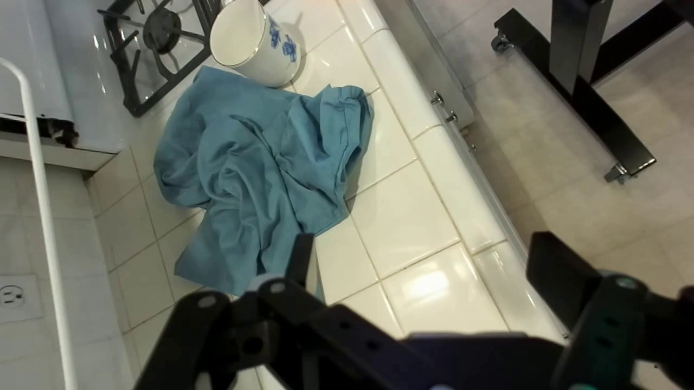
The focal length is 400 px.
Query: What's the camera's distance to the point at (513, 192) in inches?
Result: 52.0 inches.
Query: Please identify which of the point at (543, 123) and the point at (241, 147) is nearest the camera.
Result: The point at (241, 147).
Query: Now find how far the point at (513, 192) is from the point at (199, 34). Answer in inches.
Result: 41.5 inches.
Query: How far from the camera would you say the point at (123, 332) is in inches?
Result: 26.3 inches.
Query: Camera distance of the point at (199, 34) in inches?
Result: 27.3 inches.
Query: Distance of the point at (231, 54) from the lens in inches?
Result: 19.7 inches.
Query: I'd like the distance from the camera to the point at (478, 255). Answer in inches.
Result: 17.5 inches.
